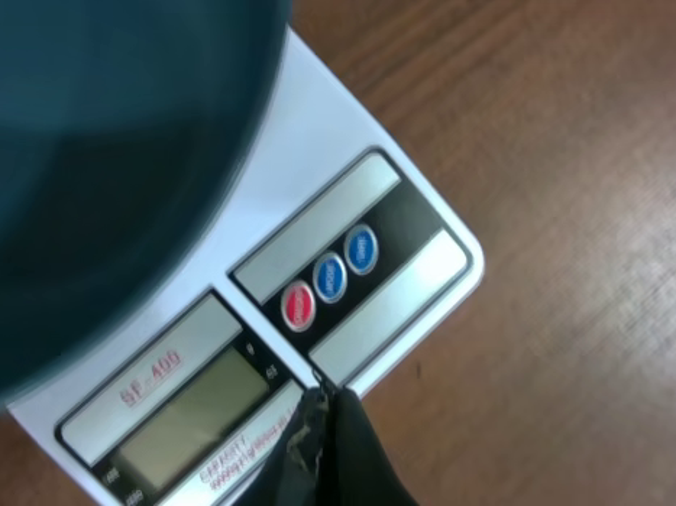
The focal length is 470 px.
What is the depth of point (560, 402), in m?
0.181
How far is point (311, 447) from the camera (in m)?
0.068
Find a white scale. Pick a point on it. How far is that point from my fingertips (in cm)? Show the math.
Where the fingertips would meet: at (334, 412), depth ≈ 9.5 cm
White scale: at (333, 265), depth ≈ 16.2 cm
Forward = object depth - fingertip depth = 16.2 - 9.5 = 6.7 cm
Right of the fingertips ≈ -0.1 cm
Down from the fingertips ≈ -2.7 cm
Distance = √(forward² + right² + down²) = √(6.7² + (-0.1)² + (-2.7)²) = 7.2 cm
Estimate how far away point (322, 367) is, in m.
0.161
